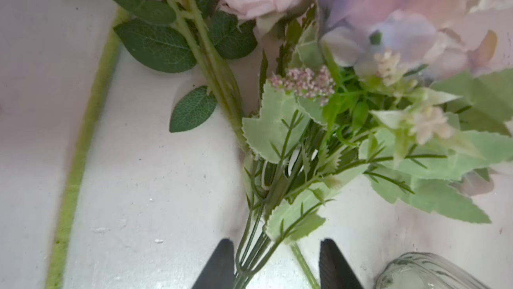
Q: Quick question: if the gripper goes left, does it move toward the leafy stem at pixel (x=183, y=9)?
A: Yes
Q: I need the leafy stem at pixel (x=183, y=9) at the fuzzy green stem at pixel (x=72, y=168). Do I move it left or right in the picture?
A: Left
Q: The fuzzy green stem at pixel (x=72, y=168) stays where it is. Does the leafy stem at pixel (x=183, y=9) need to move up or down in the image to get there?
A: Down
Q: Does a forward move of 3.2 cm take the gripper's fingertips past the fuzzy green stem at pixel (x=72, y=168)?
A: No
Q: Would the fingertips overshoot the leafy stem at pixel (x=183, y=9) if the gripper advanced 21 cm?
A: Yes
